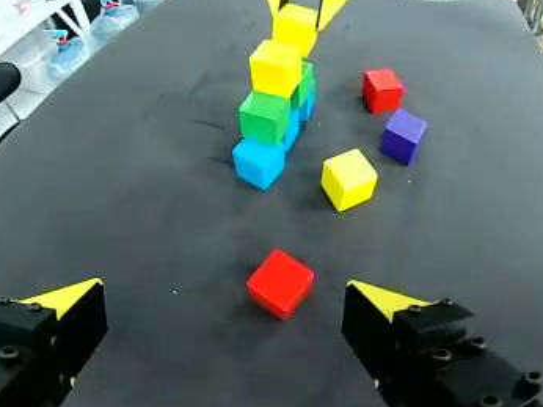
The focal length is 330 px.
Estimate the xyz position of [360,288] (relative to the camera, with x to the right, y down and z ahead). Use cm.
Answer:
(3.0, 2.8, 10.6)

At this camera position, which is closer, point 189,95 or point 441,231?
point 441,231

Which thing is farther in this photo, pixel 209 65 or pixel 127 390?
pixel 209 65

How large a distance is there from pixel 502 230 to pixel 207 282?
0.807 feet

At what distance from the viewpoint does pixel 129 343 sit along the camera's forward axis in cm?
20.3

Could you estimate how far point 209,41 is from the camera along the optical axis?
400 mm

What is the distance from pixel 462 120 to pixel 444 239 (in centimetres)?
14.7

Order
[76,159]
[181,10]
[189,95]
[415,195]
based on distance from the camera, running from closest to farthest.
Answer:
[415,195]
[76,159]
[189,95]
[181,10]

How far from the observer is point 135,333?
207mm

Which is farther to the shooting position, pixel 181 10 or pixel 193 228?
pixel 181 10

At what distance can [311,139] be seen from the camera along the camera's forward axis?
29.6cm

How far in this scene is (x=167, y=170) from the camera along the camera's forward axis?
0.932 ft

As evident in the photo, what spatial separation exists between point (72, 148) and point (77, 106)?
77 millimetres

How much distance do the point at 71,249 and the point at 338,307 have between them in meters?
0.217

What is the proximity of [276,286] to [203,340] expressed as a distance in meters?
0.064

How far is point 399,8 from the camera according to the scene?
44.1cm

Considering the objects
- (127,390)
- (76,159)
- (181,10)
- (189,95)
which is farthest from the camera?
(181,10)

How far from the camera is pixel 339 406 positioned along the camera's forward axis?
0.587ft

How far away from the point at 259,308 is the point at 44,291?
0.579ft

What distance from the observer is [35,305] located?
0.222 ft

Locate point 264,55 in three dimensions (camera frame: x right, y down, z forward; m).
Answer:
(-0.003, -0.105, 0.221)

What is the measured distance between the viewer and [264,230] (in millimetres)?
250

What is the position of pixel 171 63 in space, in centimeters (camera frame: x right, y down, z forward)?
(-12.3, -17.6, 37.7)
